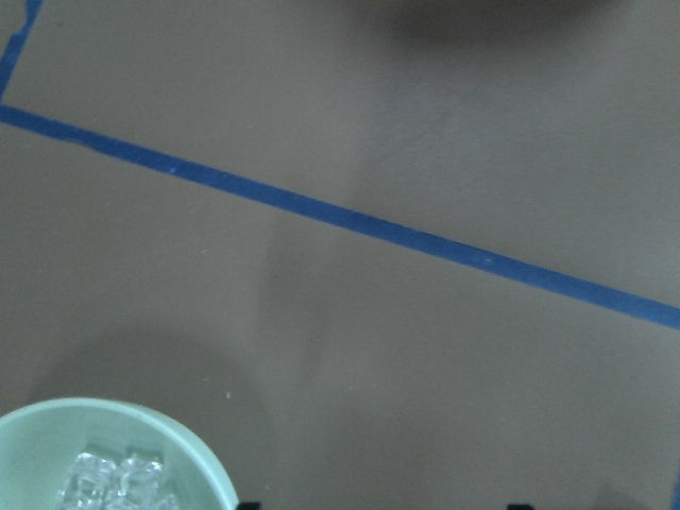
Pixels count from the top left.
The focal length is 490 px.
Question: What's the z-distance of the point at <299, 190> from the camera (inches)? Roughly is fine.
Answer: 10

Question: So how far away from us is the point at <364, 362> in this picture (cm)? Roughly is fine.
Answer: 24

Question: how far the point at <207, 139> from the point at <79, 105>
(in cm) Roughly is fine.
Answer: 7

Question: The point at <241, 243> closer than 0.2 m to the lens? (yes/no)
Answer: no

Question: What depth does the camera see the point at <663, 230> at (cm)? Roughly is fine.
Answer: 24

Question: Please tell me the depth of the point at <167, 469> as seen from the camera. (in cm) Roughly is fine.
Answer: 24

